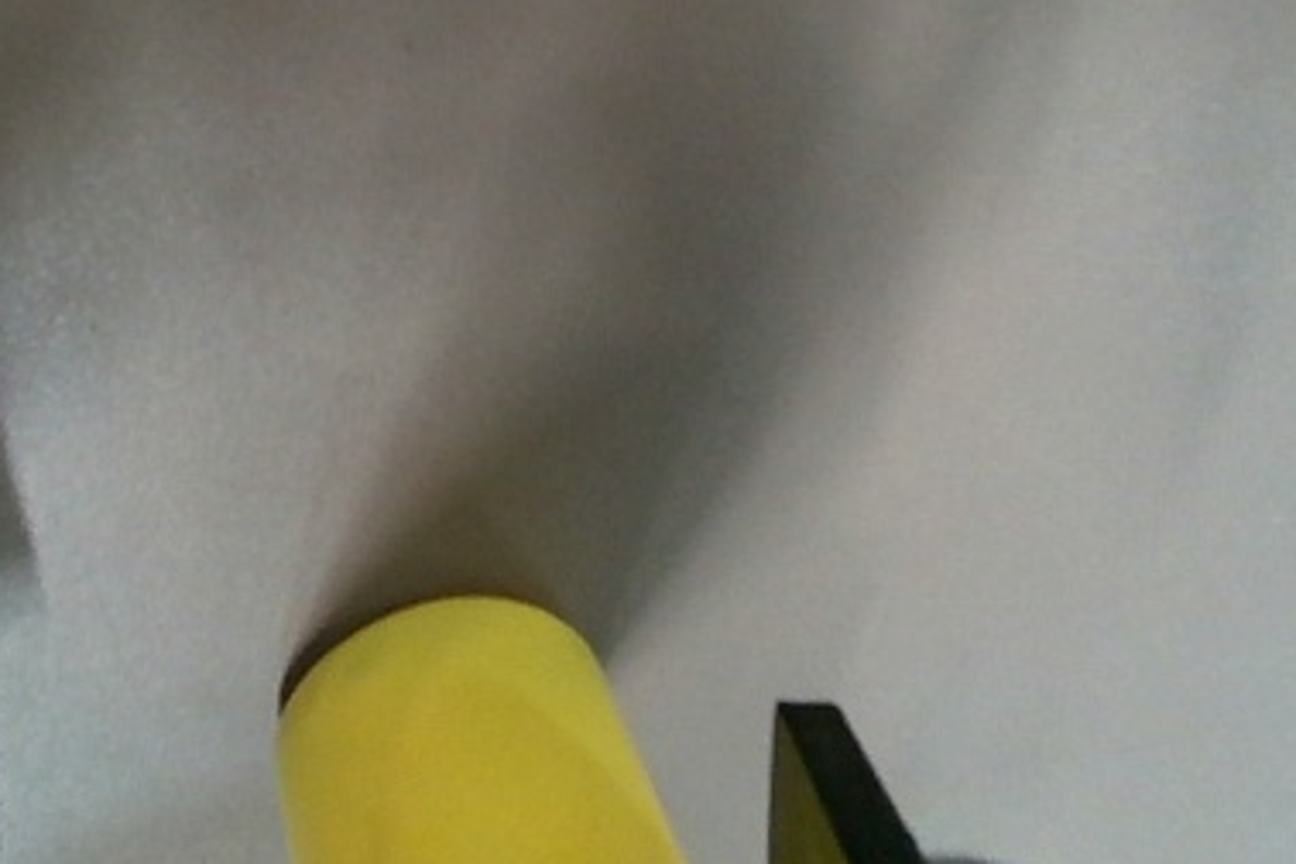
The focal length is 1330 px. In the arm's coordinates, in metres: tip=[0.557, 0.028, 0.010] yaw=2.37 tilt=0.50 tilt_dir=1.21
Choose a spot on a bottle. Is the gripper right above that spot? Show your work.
Bottle: at (488, 831)
Spot straight below the gripper: (390, 701)
Gap right in the image: about 0.006 m
Gap up in the image: about 0.008 m, ignoring height (the point only appears below the landing spot because of the viewpoint)
Image right, in the arm's axes = (cos(yaw), sin(yaw)) = (cos(2.37), sin(2.37)) = (-0.717, 0.697)
Image up, in the arm's axes = (-sin(yaw), cos(yaw)) = (-0.697, -0.717)
Move = gap right * image right + gap up * image up = 0.006 * (-0.717, 0.697) + 0.008 * (-0.697, -0.717) = (-0.010, -0.002) m
New position = tip + move = (0.557, 0.028) + (-0.010, -0.002) = (0.547, 0.026) m
Distance to move = sqrt((-0.010)^2 + (-0.002)^2) = 0.010 m
Lined up (within 0.02 m)? 0.010 < 0.02, so yes
